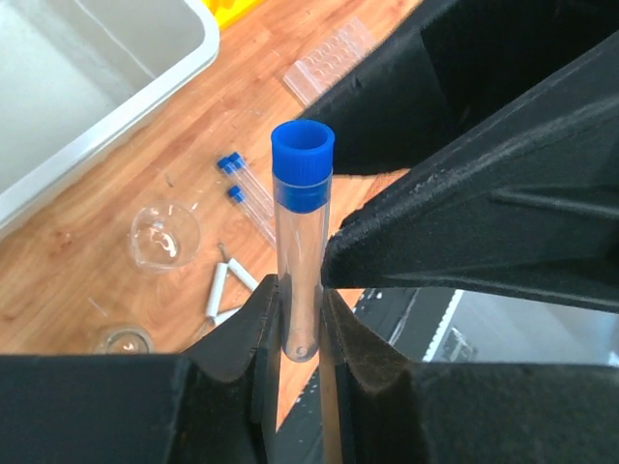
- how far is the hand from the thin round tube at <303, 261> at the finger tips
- 50 millimeters
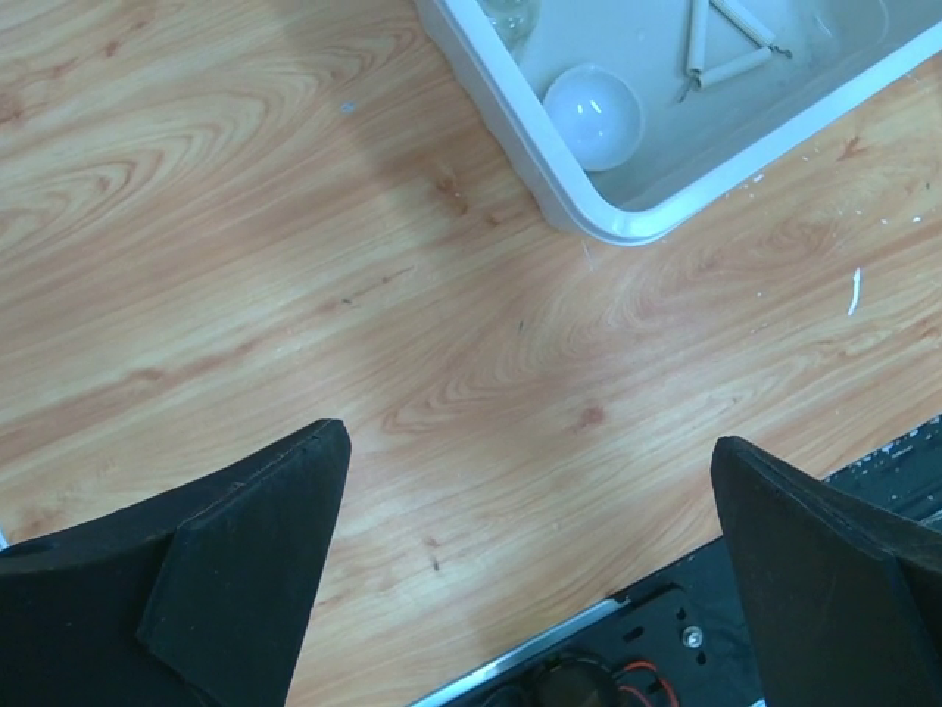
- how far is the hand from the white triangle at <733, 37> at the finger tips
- 386 millimeters
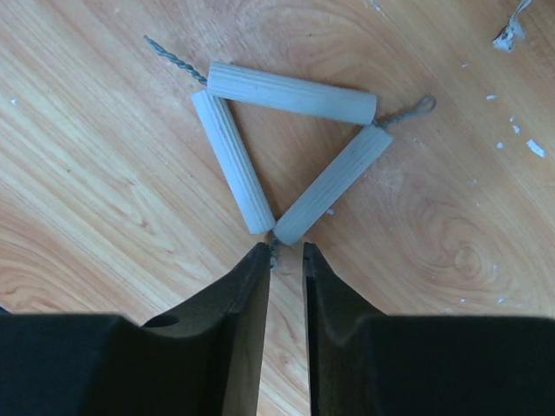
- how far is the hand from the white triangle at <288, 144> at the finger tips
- 42 millimeters
